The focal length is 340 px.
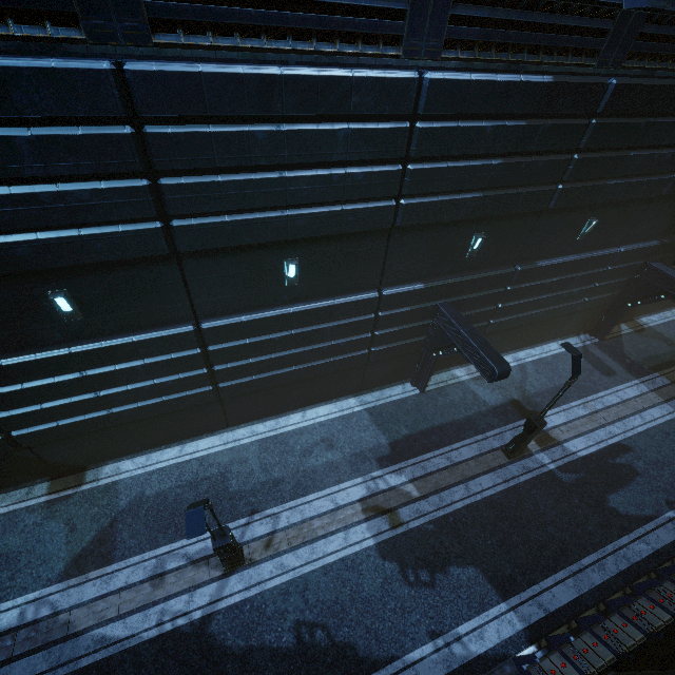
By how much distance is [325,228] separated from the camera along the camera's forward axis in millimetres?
9133

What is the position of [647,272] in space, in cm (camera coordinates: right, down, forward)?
(1526, -320, 1664)

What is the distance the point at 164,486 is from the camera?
12.3 m

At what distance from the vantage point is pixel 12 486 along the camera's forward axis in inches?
469

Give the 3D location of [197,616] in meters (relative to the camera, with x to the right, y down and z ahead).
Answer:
(-4.04, 8.06, 9.75)

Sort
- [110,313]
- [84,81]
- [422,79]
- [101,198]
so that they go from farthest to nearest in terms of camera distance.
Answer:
[110,313], [422,79], [101,198], [84,81]

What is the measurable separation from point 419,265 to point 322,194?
461 centimetres

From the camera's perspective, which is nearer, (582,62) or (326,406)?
(582,62)

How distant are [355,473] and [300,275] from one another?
7905mm

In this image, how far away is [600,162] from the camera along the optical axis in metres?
11.1

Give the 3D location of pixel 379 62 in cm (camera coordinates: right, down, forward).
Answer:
(91, -599, 736)

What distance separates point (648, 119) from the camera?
1062cm

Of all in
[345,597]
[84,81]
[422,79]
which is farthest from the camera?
[345,597]

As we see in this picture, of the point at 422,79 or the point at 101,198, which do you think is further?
the point at 422,79

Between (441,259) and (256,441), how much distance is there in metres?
10.00

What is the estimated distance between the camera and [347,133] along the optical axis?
7.70m

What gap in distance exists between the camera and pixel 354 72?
700 centimetres

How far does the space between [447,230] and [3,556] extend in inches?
683

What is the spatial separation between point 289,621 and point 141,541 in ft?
17.6

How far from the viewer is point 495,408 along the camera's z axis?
15688 millimetres

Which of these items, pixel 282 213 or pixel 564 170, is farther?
pixel 564 170

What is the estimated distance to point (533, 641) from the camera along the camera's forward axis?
32.2 feet

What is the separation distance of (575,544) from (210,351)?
46.2 feet
